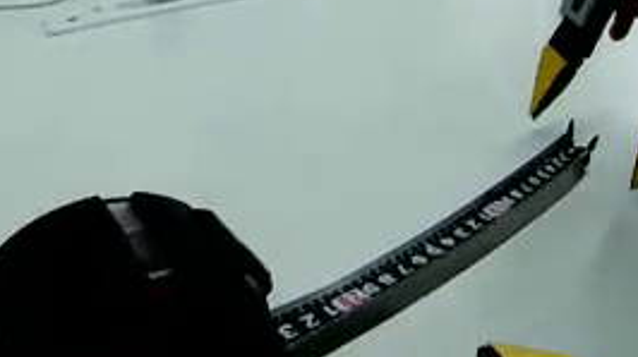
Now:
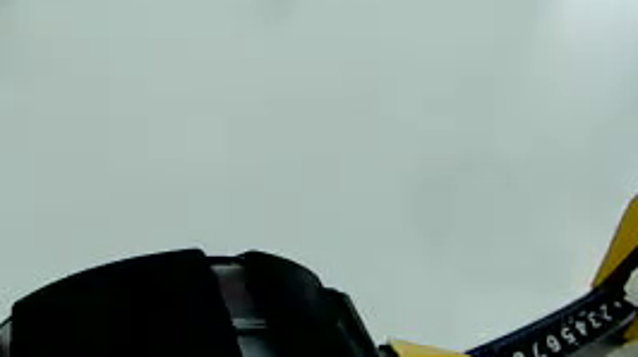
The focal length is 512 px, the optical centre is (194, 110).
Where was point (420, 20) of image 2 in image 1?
[301, 16]
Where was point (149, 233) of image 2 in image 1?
hidden
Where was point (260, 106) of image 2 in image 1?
[162, 121]
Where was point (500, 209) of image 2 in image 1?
[386, 156]
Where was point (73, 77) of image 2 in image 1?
[2, 131]
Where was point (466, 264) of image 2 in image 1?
[358, 205]
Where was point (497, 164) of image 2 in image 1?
[380, 121]
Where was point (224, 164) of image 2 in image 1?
[138, 172]
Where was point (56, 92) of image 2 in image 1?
out of view
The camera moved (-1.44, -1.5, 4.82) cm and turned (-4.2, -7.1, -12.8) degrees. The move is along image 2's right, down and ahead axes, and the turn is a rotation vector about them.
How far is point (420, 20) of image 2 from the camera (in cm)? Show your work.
Same point in image 1: (301, 16)
Lens distortion: too large to triangulate
Depth by eye ≈ 41.1 cm
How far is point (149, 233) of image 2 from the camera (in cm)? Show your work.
Same point in image 1: hidden, so can't triangulate
Depth by eye ≈ 19.5 cm
